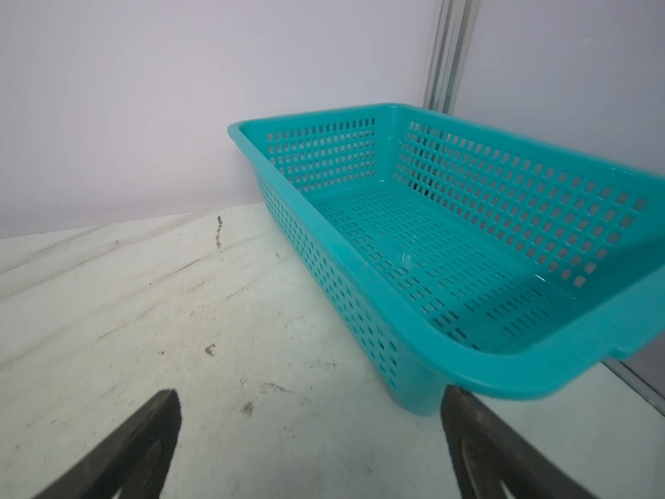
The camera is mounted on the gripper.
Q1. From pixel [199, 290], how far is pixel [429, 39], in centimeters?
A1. 44.6 cm

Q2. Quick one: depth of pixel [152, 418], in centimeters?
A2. 7.7 cm

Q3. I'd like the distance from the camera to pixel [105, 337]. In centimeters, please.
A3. 21.6 cm

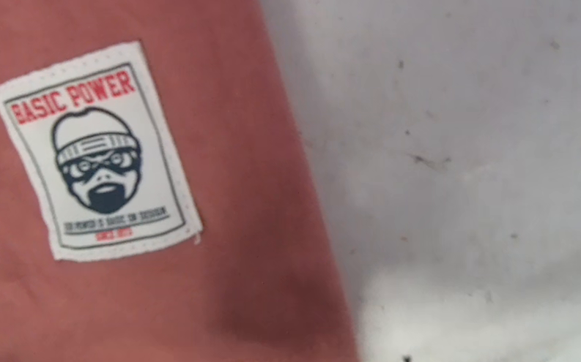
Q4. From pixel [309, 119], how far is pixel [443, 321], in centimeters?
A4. 5.9 cm

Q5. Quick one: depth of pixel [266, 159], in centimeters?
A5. 11.0 cm

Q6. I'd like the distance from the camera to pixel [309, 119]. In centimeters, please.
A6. 10.7 cm

